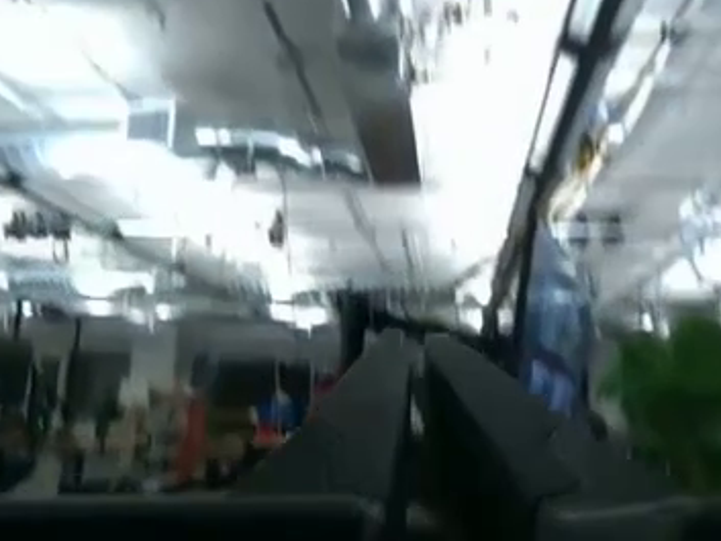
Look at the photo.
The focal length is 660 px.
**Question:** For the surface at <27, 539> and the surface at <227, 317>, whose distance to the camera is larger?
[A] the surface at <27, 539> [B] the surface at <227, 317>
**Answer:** B

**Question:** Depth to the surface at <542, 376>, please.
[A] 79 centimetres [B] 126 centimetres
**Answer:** B

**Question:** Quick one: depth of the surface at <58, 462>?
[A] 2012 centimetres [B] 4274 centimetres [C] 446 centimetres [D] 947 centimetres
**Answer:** C

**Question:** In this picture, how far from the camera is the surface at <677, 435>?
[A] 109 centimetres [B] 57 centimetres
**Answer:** B

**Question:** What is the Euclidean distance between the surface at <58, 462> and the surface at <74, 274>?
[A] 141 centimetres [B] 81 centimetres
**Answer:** A

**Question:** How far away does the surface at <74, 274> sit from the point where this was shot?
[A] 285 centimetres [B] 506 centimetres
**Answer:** B

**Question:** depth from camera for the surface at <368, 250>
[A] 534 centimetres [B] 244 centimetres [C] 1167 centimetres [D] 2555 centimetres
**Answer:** A

